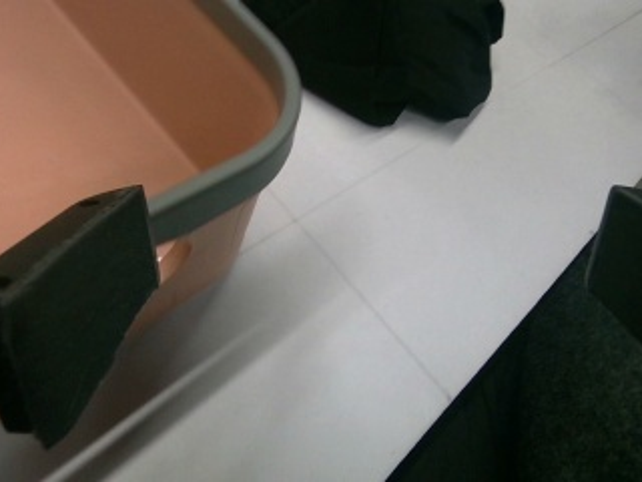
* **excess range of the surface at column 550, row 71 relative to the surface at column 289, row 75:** 8.2 in
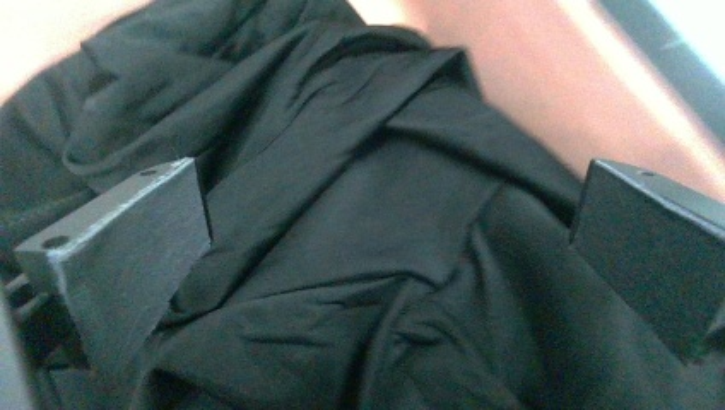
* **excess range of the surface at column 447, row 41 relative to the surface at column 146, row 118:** 1.0 in
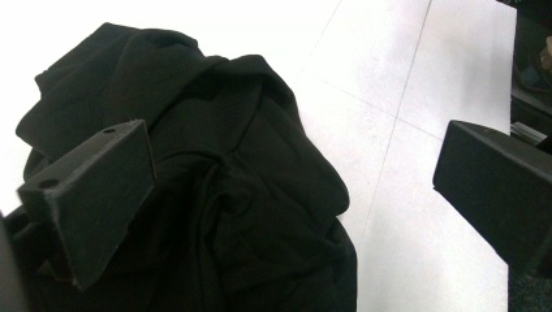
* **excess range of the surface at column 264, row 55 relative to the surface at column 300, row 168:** 3.2 in
